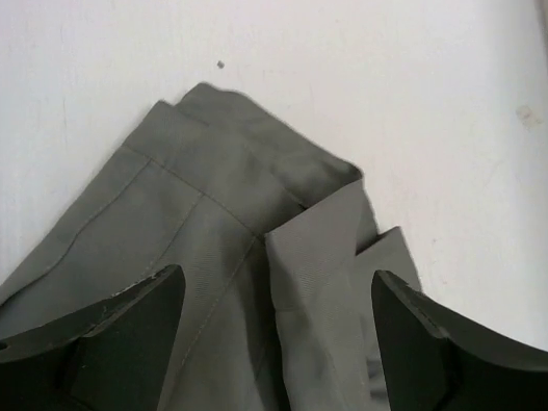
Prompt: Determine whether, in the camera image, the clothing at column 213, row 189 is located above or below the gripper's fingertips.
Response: In the camera image, the clothing at column 213, row 189 is above the gripper's fingertips.

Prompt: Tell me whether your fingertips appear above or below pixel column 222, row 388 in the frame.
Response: In the frame, the fingertips are above pixel column 222, row 388.

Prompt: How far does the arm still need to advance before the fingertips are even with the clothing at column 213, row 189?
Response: Close to 0.114 meters.

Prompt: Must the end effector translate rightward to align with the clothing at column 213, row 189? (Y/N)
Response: N

